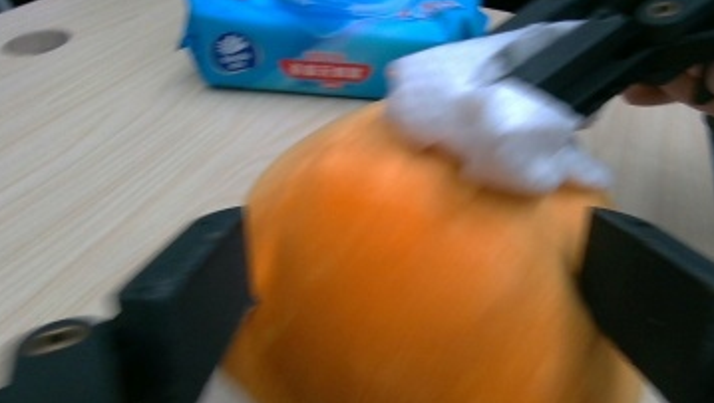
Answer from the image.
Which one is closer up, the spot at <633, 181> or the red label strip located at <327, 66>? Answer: The spot at <633, 181> is nearer the lens.
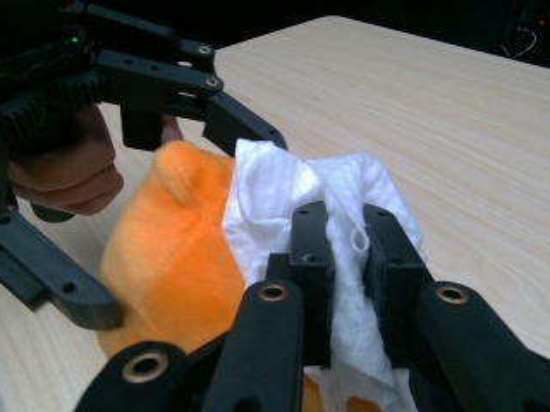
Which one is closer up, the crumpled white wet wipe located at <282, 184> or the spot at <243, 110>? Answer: The crumpled white wet wipe located at <282, 184> is nearer the lens.
